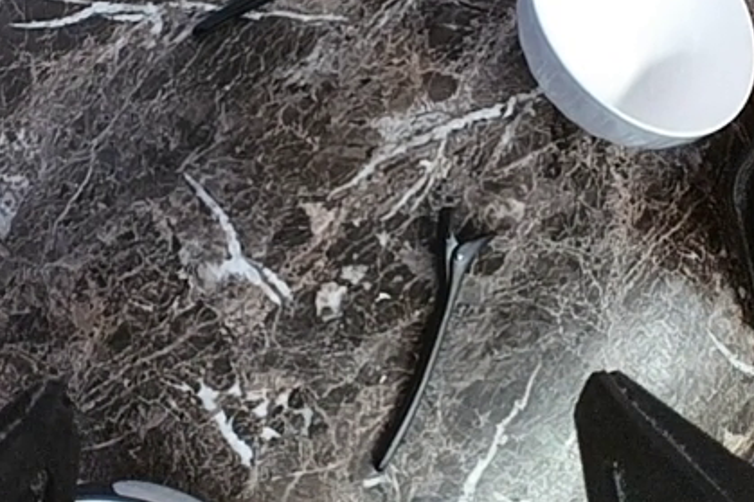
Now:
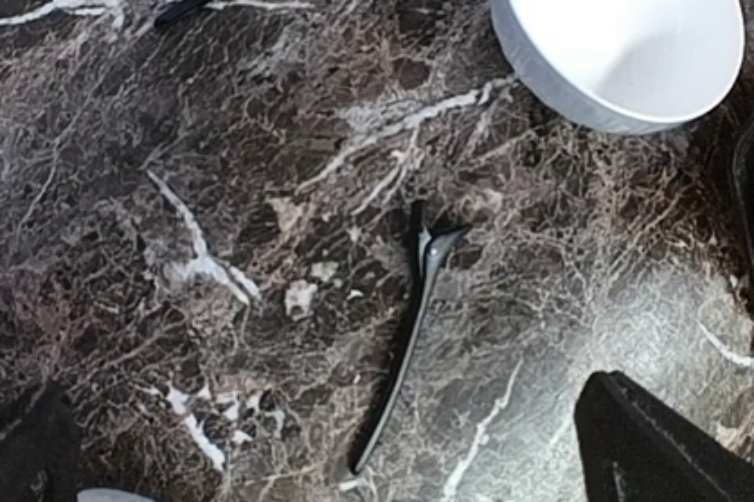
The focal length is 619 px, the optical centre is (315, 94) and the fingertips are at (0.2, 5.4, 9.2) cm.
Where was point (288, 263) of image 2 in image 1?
[320, 265]
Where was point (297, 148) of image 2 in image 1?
[330, 155]
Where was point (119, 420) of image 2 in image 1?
[150, 415]
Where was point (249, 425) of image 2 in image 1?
[277, 422]
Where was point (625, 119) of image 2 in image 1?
[644, 133]
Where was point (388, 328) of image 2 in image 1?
[414, 330]
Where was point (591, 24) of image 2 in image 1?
[613, 42]
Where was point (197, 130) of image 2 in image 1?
[233, 135]
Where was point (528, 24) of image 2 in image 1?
[555, 41]
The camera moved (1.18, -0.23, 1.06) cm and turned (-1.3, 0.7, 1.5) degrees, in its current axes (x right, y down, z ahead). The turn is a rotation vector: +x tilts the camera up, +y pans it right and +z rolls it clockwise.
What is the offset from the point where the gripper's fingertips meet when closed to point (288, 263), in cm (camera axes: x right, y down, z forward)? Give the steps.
Same point in image 1: (320, 265)
Lens distortion: small
With the camera's turn undone = (320, 265) rotated by (1.3, -0.7, -1.5) degrees = (317, 250)
Disparity in x = 317 - 288 = 29 px
Pixels from centre = 317 - 315 = 2 px
Depth = (focal length * move right - pixels from centre * move ahead) / disparity = (619 * 1.18 - 2 * 1.06) / 29 = (730.42 - 2.12) / 29 = 728.3 / 29 = 25.1 cm
Right of the camera = (x - centre x) * depth / focal length = (288 - 315) * 25.1 / 619 = -1.1 cm
Down from the camera = (y - centre y) * depth / focal length = (263 - 94) * 25.1 / 619 = 6.9 cm
Offset = (right, down, depth) - fingertips = (-1.1, 6.9, 25.1) - (0.2, 5.4, 9.2) = (-1.3, 1.5, 15.9) cm
Between the fingers? no
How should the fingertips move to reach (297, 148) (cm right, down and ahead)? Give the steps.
Same point in image 1: (330, 155)
Lens distortion: small
With the camera's turn undone = (330, 155) rotated by (1.3, -0.7, -1.5) degrees = (324, 141)
Disparity in x = 324 - 297 = 27 px
Pixels from centre = 324 - 315 = 9 px
Depth = (focal length * move right - pixels from centre * move ahead) / disparity = (619 * 1.18 - 9 * 1.06) / 27 = (730.42 - 9.54) / 27 = 720.88 / 27 = 26.7 cm
Right of the camera = (x - centre x) * depth / focal length = (297 - 315) * 26.7 / 619 = -0.8 cm
Down from the camera = (y - centre y) * depth / focal length = (148 - 94) * 26.7 / 619 = 2.3 cm
Offset = (right, down, depth) - fingertips = (-0.8, 2.3, 26.7) - (0.2, 5.4, 9.2) = (-1.0, -3.1, 17.5) cm
Between the fingers? no
